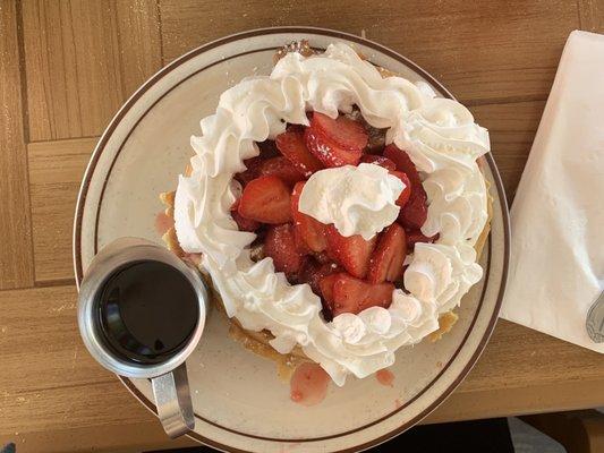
Operator: In the real world, how wide is the metal mug handle?
Robot: 19 mm
Operator: Can you estimate how wide the whipped cream swirl at (409, 131) actually is?
Robot: 170 mm
Operator: Determine the length of the red strawberry at (417, 190).
Robot: 47 mm
